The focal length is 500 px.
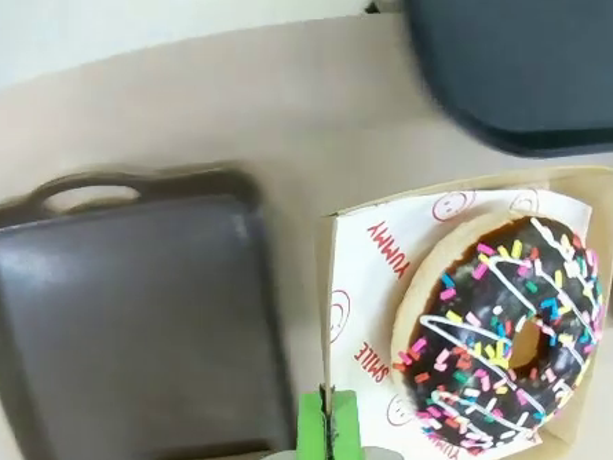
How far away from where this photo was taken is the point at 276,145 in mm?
369

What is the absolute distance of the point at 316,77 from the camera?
360mm

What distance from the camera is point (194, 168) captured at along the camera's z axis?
37.3cm

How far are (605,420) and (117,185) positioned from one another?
0.486 meters

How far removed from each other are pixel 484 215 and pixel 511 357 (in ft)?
0.167

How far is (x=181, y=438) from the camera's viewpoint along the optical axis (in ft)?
1.345

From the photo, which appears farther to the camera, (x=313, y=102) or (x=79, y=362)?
(x=79, y=362)

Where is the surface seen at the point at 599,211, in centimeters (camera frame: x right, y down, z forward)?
(11.5, -0.9, 17.2)

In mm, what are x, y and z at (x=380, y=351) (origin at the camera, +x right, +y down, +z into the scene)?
(24, 39, 155)

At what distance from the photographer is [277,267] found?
0.383m

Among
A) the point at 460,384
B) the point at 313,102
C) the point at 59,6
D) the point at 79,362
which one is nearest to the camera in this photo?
the point at 460,384

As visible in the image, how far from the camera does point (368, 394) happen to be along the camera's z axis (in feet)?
0.514

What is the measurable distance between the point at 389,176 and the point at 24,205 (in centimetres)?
29.1

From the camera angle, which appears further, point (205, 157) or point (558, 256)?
point (205, 157)

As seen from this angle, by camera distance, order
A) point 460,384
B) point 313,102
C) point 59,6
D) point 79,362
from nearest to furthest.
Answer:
point 460,384, point 313,102, point 79,362, point 59,6

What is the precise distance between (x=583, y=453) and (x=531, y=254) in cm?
39.1

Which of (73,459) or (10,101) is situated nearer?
(10,101)

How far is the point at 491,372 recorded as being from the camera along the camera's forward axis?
152 millimetres

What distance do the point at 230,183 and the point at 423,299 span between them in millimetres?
239

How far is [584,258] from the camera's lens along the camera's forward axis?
0.521ft

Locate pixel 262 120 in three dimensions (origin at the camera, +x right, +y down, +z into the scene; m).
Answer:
(-0.033, -0.082, 0.366)

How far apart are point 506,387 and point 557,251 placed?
0.050 meters

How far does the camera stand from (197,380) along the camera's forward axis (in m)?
0.400
